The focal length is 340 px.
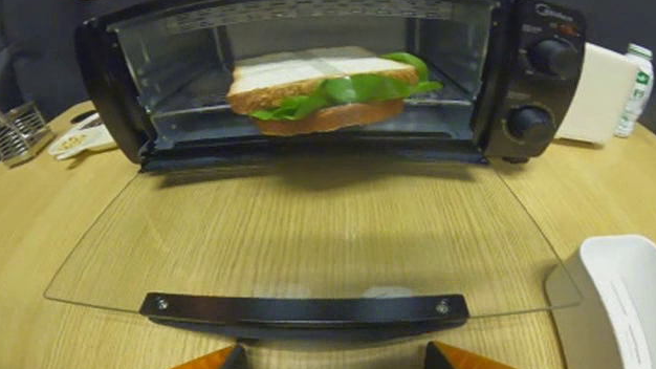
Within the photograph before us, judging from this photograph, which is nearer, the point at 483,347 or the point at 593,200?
the point at 483,347

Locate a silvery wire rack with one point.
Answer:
[24,133]

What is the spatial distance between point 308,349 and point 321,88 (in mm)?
162

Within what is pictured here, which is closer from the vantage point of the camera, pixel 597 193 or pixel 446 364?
pixel 446 364

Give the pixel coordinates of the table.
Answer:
(1, 285)

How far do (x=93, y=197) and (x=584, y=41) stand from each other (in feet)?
1.50

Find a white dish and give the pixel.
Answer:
(640, 317)

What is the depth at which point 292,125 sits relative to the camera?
0.19m

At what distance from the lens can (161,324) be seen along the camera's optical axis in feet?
0.57

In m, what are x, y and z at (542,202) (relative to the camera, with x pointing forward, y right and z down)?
(0.250, 0.180, 0.011)

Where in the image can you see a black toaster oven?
(326, 70)

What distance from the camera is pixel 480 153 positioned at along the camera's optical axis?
0.26 metres

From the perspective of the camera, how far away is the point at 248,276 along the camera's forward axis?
20.6cm

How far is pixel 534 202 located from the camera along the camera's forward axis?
24.9cm

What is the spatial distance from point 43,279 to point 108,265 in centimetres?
8.1

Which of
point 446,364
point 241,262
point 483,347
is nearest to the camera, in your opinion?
point 446,364

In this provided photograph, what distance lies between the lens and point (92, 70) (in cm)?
21.7

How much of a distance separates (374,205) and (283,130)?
101 millimetres

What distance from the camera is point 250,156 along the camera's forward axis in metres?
0.28

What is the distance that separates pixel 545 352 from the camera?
5.72 inches

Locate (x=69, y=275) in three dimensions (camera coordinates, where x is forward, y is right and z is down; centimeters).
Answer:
(21.2, -21.2, 7.3)
